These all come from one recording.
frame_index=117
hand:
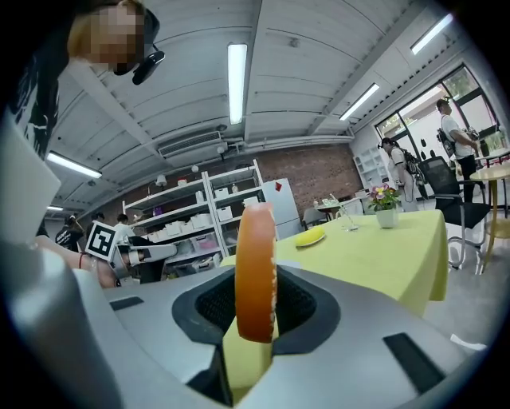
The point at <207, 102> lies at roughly 5 ft from the camera.
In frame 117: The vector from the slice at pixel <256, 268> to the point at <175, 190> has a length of 8 ft.
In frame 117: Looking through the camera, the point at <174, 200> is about 8 ft away.
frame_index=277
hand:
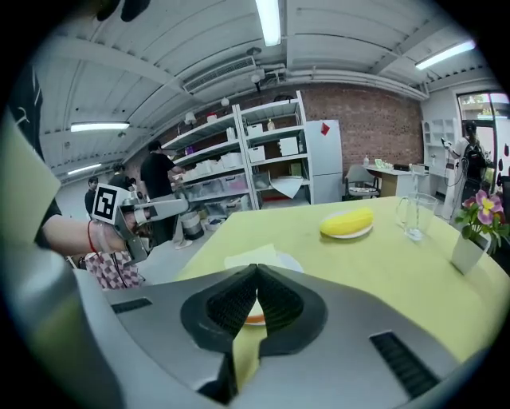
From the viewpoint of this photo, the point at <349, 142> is 6 ft away.
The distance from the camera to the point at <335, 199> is 6 ft.
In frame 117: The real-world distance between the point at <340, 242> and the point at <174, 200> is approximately 10 ft.
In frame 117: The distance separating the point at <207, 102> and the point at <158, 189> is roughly 8 ft.
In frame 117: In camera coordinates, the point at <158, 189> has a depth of 8 ft.
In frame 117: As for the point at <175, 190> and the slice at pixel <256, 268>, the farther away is the point at <175, 190>.
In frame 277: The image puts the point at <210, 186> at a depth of 7 ft.
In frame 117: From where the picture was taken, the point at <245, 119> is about 6 ft away.
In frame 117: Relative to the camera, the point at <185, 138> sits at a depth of 7 ft.
